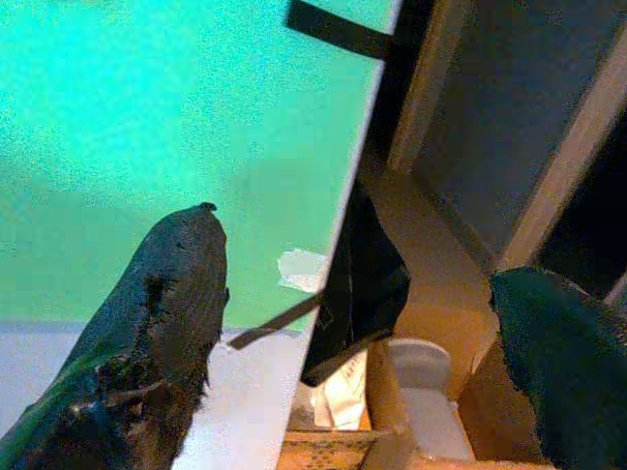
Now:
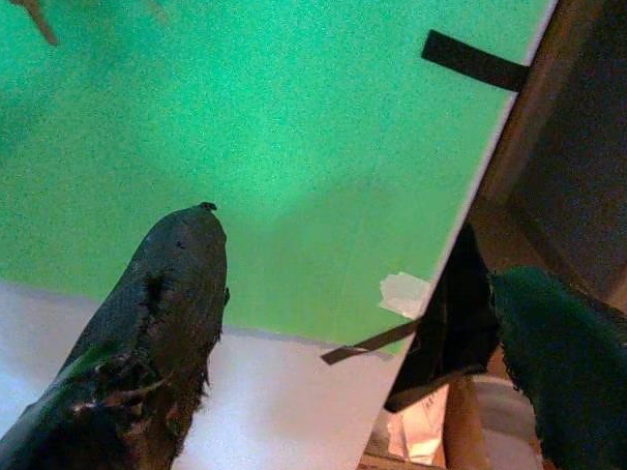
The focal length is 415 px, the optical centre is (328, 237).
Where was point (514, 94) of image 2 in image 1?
[382, 63]
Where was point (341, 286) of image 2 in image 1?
[238, 269]
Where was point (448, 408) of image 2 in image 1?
[369, 373]
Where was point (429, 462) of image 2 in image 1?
[356, 427]
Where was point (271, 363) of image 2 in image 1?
hidden
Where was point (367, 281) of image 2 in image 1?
[263, 261]
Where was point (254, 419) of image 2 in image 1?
hidden
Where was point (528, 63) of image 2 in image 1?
[389, 31]
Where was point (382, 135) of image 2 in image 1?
[257, 110]
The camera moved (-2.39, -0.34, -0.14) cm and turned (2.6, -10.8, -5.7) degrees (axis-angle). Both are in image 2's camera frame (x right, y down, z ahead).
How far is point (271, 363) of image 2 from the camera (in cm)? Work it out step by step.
In image 1: hidden, so can't triangulate
Estimated depth ≈ 41.1 cm
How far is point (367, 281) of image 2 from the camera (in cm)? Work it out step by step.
In image 1: (263, 261)
Lens distortion: small
Corrected for the turn = (263, 261) rotated by (-2.6, 10.8, 5.7) degrees = (339, 277)
Disparity in x = 339 - 367 = -28 px
Pixels from centre = 339 - 328 = 11 px
Depth = (focal length · move right - pixels from centre · move ahead) / disparity = (415 · (-2.39) - 11 · (-0.14)) / (-28) = (-991.85 - (-1.54)) / (-28) = -990.31 / (-28) = 35.4 cm
